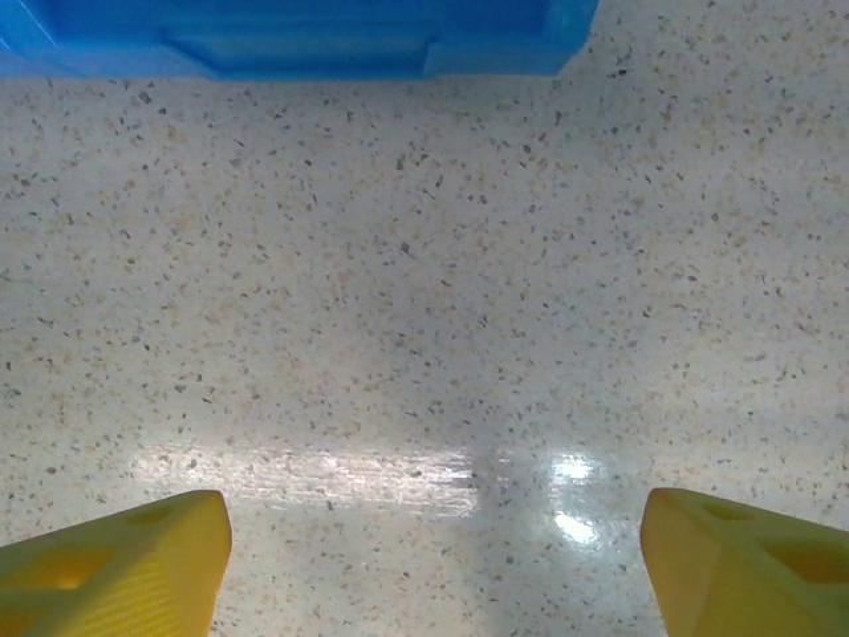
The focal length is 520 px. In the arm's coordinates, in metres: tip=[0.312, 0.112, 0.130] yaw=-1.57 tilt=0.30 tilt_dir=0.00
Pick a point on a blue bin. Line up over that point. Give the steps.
Blue bin: at (51, 39)
Going straight down, the gripper lands at: (432, 361)
Gap right in the image ≈ -0.099 m
Gap up in the image ≈ 0.102 m
Image right, in the arm's axes = (cos(yaw), sin(yaw)) = (cos(-1.57), sin(-1.57)) = (0.001, -1.000)
Image up, in the arm's axes = (-sin(yaw), cos(yaw)) = (1.000, 0.001)
Move = gap right × image right + gap up × image up = -0.099 × (0.001, -1.000) + 0.102 × (1.000, 0.001) = (0.102, 0.099) m
Target = tip + move = (0.312, 0.112) + (0.102, 0.099) = (0.414, 0.211) m
Distance to move = √(0.102² + 0.099²) = 0.142 m
Lined up already (within 0.02 m)? 0.142 ≥ 0.02, so no
